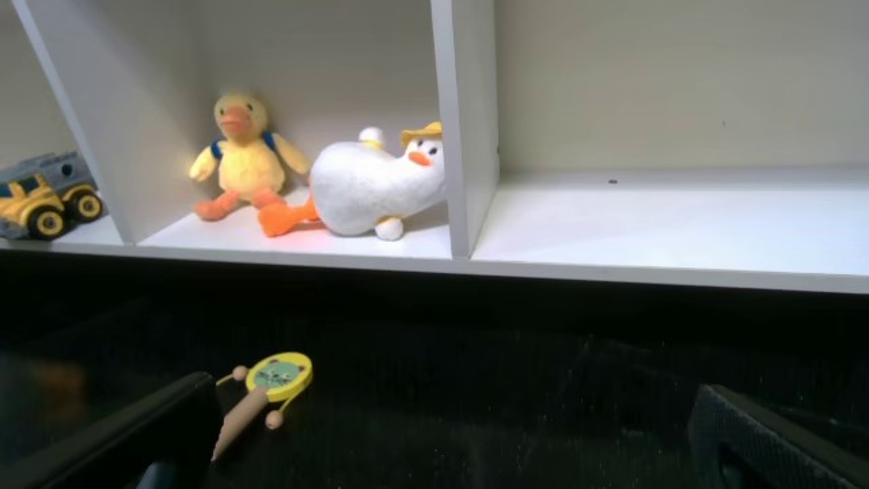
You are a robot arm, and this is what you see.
**Question:** Suppose one were moved onto the camera's line of sight to the other, both keeping their distances. Which of the wooden handle or the yellow duck would be blocked?
**Answer:** The yellow duck.

**Question:** Which of the yellow duck or the wooden handle could the wrist camera touch with a longer straight move?
**Answer:** The yellow duck.

**Question:** Between the white goose plush and the yellow duck, which would max() with key set to pixel x return, the white goose plush or the yellow duck?
**Answer:** The white goose plush.

**Question:** If we cropped this photo down to only its right half, would the wooden handle still be in it?
**Answer:** No.

**Question:** A speaker who always confuses left and right asks for 'the left one' of the wooden handle and the white goose plush in this picture. Which do they actually want, the wooden handle or the white goose plush?
**Answer:** The white goose plush.

